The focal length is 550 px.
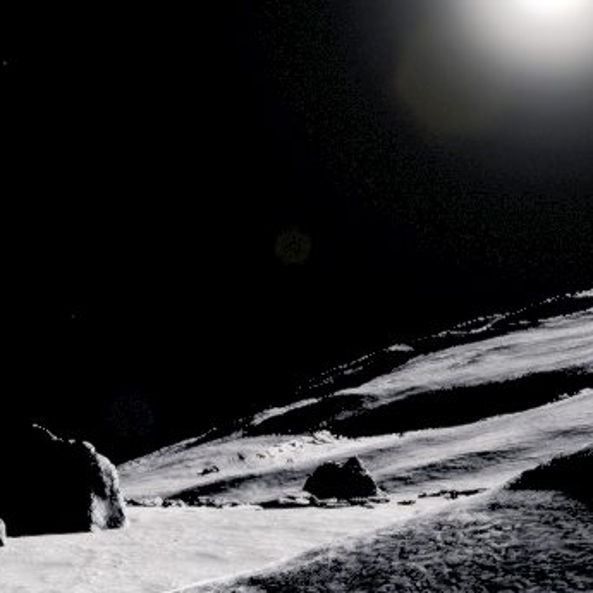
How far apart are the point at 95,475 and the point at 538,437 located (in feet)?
204

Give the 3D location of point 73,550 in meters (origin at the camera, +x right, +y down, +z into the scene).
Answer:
(-4.25, 4.87, 9.67)

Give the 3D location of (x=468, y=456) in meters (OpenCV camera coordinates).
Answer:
(18.89, 18.66, 64.79)

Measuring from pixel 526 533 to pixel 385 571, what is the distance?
2.79 ft

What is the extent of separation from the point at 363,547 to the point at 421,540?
384 millimetres

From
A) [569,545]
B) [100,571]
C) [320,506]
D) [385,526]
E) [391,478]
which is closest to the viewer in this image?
[569,545]

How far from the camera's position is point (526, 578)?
292cm

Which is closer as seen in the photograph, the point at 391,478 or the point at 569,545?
the point at 569,545

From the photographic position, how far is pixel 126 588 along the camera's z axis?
6.99m

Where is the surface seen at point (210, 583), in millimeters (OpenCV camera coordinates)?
(-657, 2163, 3938)

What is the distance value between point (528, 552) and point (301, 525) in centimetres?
1127

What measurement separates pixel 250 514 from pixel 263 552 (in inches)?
284

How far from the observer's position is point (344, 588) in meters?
3.23

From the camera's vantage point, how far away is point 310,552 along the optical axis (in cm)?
394

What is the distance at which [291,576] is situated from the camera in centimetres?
358

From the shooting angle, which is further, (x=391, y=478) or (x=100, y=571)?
(x=391, y=478)

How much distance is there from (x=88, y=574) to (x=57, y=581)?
1.72 feet

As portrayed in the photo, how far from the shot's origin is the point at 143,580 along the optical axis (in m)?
7.46

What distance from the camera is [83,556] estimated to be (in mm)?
9186

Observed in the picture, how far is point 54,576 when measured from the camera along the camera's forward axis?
25.1 ft

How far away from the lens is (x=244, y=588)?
11.9 feet

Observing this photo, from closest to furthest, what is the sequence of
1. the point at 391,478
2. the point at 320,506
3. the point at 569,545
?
the point at 569,545 < the point at 320,506 < the point at 391,478

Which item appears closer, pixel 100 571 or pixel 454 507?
pixel 454 507
